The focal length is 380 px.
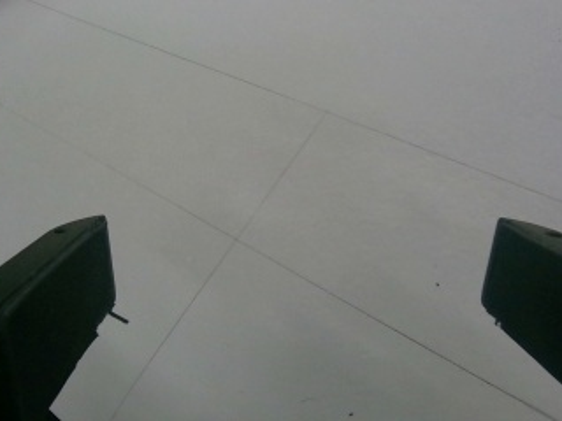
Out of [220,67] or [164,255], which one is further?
[220,67]

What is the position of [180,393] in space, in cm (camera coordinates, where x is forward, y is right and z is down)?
(16.2, -4.4, 7.9)

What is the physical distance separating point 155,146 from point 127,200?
0.126 feet

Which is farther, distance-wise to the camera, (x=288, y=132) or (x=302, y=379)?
(x=288, y=132)

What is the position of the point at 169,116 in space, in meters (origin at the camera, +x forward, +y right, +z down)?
(0.235, -0.070, -0.059)

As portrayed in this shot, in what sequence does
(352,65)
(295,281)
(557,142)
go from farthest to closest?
(352,65) > (557,142) > (295,281)

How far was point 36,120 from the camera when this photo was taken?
247 millimetres

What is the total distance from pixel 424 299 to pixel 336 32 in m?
0.179

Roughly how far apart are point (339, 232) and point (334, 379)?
6.7 cm

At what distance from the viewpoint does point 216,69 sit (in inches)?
9.85

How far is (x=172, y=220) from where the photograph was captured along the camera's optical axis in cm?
20.1

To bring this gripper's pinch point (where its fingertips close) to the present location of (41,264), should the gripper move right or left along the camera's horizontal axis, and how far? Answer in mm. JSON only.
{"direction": "left", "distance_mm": 46}

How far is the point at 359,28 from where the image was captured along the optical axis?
0.831 feet

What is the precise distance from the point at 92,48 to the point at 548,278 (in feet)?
1.008

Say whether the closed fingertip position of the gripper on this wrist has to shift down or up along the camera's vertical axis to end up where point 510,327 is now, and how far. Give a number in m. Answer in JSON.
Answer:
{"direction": "down", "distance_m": 0.017}

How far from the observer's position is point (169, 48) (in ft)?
0.870

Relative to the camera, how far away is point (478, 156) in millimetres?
201

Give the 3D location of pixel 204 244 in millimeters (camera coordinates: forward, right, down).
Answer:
(193, -39, 17)

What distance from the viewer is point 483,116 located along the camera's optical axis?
0.696 ft

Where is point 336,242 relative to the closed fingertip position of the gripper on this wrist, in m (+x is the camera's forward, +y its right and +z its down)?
(0.074, 0.024, 0.007)

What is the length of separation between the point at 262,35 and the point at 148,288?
0.600 feet

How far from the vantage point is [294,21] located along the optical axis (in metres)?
0.263

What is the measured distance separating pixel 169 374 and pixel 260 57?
0.647 feet

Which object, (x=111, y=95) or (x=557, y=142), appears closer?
(x=557, y=142)

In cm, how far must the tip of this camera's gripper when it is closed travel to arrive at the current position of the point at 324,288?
7.2

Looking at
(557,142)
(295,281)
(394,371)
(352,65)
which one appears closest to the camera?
(394,371)

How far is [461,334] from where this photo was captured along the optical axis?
16.3cm
